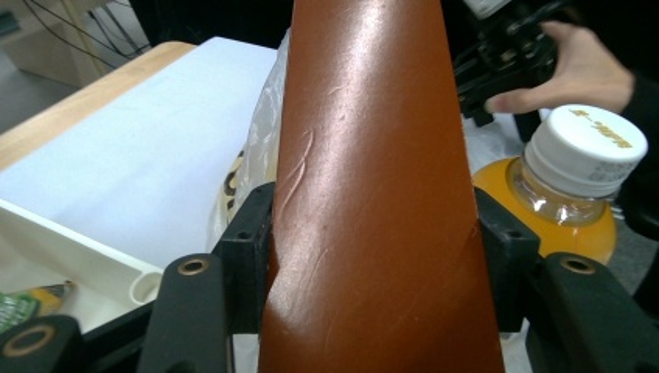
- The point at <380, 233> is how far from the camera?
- That's 7.7 cm.
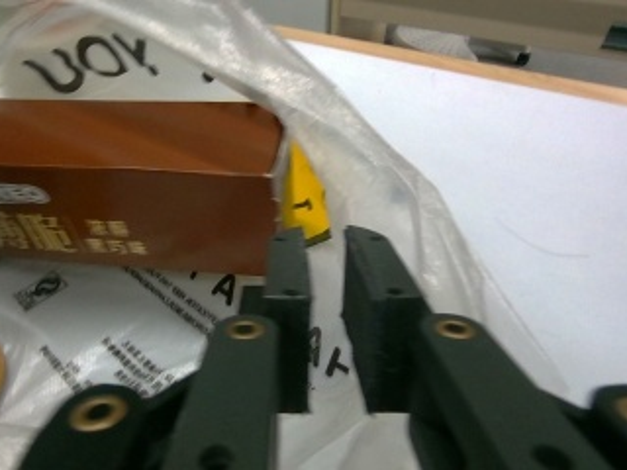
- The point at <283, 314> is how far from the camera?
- That's 7.6 cm.
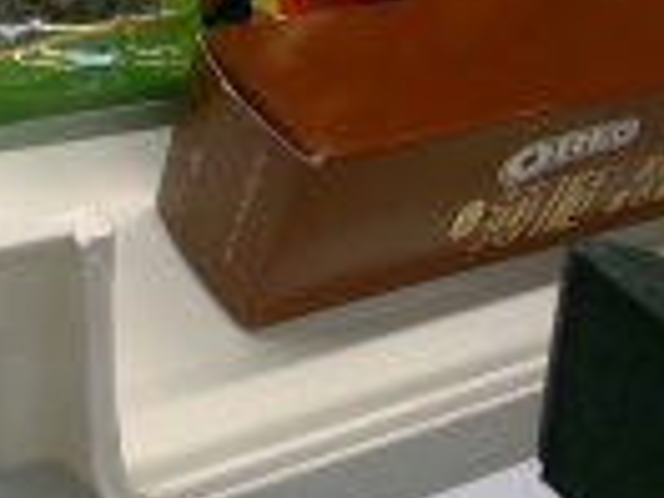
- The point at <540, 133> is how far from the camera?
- That's 26.6 cm.
